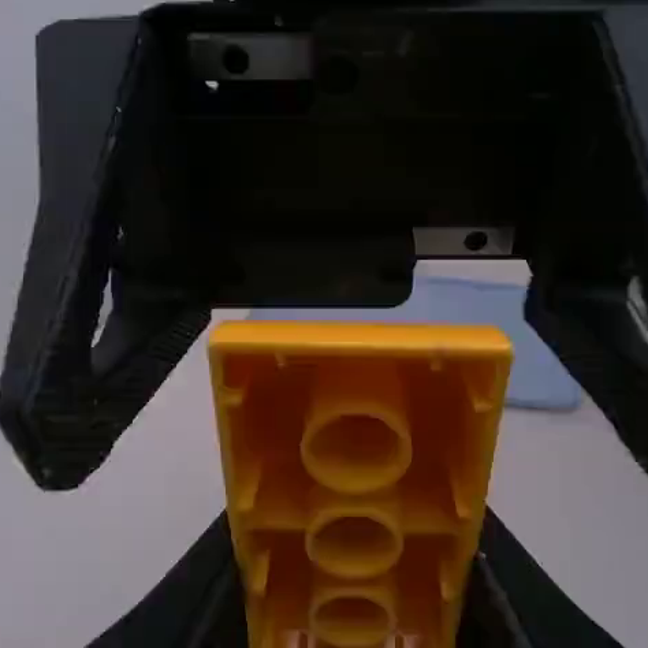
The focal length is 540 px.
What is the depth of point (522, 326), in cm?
68.2
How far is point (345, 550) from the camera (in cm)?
7.4
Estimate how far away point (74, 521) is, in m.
0.406
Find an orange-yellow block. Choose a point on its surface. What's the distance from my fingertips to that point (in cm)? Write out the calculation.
Where the fingertips would meet: pixel (354, 518), depth ≈ 9.5 cm
Orange-yellow block: pixel (360, 428), depth ≈ 7.0 cm
Ahead = object depth - fingertip depth = 7.0 - 9.5 = -2.5 cm
Right of the fingertips ≈ 0.1 cm
Down from the fingertips ≈ -2.1 cm
Total distance = sqrt(ahead^2 + right^2 + down^2) = sqrt((-2.5)^2 + 0.1^2 + (-2.1)^2) = 3.3 cm
